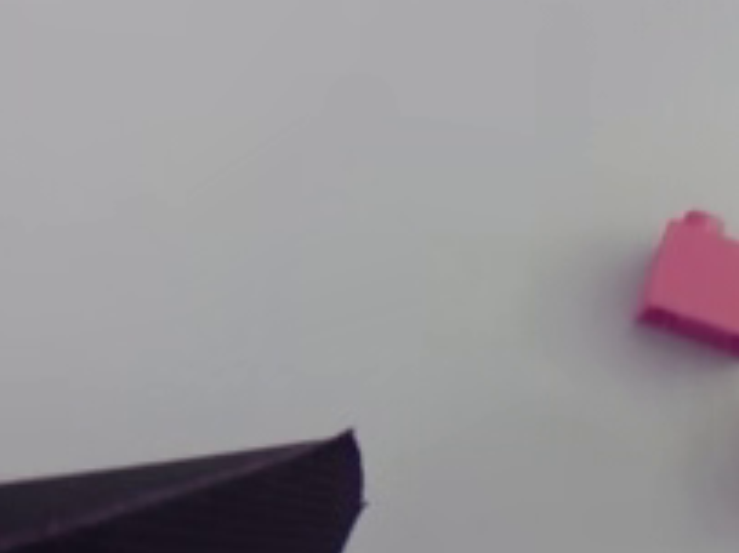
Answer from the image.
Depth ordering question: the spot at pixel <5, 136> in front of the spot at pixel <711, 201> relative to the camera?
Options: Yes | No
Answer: No
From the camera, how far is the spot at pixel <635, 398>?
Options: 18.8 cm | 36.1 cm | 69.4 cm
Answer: 18.8 cm
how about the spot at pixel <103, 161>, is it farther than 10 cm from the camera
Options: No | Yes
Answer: Yes
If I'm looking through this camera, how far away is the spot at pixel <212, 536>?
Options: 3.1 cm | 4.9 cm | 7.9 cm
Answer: 7.9 cm
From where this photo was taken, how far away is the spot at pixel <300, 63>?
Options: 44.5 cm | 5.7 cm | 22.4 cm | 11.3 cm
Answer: 22.4 cm
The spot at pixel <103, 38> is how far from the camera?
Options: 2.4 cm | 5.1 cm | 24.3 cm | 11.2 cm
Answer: 24.3 cm
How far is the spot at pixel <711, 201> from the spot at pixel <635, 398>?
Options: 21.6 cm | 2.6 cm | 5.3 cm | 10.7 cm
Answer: 5.3 cm
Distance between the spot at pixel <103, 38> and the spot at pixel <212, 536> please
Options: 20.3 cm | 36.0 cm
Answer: 20.3 cm
